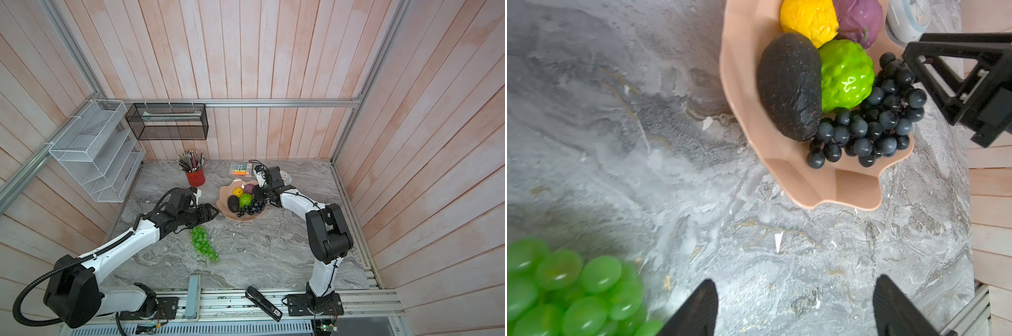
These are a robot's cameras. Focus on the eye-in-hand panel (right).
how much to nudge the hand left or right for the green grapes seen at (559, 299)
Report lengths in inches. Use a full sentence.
The lateral shift required before the jaws line up with the green grapes seen at (559, 299) is 4.8 in to the left.
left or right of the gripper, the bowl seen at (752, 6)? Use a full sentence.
Relative to the gripper, the bowl seen at (752, 6) is on the left.
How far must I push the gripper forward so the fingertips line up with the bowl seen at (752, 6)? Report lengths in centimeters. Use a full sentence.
Along the gripper's pointing direction, the bowl seen at (752, 6) lies ahead of the fingertips by 17.8 cm.
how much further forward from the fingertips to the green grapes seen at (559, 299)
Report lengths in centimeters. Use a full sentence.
Ignoring sideways offset, the green grapes seen at (559, 299) is ahead of the fingertips along the approach axis by 2.0 cm.
